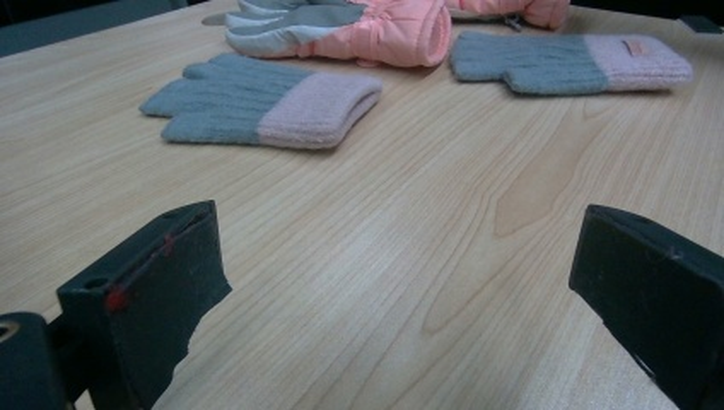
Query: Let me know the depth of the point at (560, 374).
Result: It's roughly 121 millimeters from the lens.
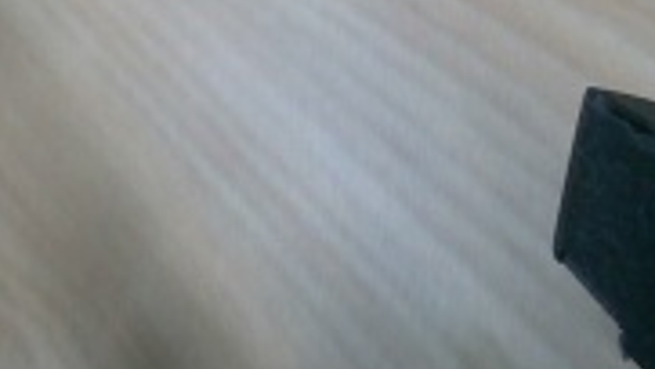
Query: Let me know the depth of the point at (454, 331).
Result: It's roughly 131 millimeters from the lens.
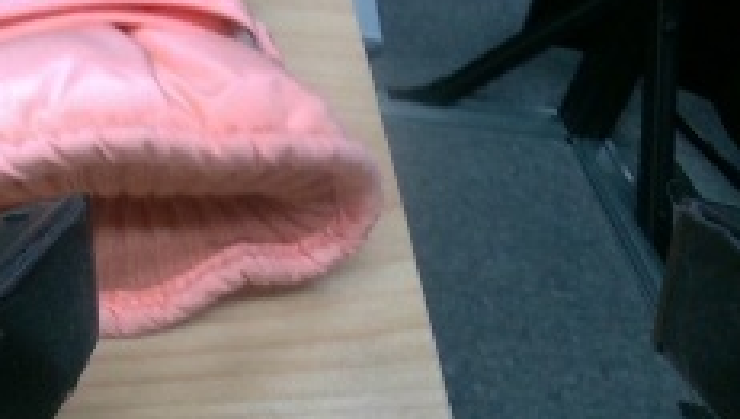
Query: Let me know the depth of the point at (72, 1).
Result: It's roughly 140 millimeters from the lens.
